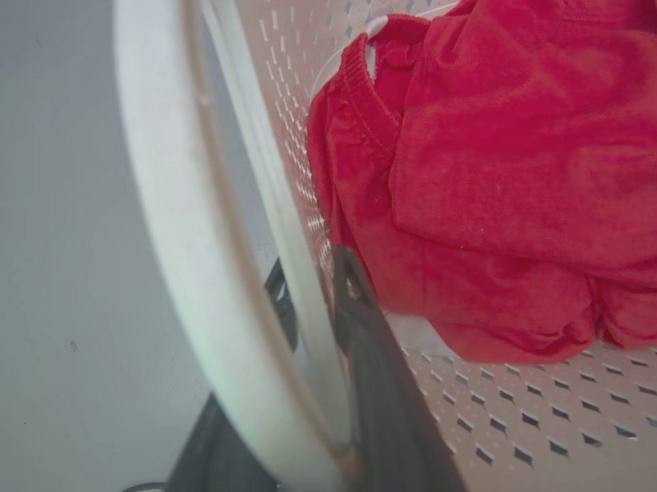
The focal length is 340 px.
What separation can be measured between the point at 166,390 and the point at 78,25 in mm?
546

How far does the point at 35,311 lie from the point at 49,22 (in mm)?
430

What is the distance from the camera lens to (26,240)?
18.39 inches

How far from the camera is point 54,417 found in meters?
0.464

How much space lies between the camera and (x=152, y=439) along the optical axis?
1.495ft

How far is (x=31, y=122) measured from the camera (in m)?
0.469

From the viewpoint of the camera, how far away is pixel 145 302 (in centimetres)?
46.0

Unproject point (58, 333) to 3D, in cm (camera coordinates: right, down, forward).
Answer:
(-38.2, 12.5, 46.4)

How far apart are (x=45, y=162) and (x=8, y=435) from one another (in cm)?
40.1

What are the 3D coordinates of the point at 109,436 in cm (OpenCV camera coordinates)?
(-30.4, 26.6, 46.0)

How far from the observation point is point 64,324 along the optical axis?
464 mm

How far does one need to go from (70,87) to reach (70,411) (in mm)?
467

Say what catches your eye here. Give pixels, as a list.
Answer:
- perforated wall [573, 424]
- white handle [176, 240]

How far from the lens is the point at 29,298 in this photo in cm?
46.6

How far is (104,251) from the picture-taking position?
462 mm
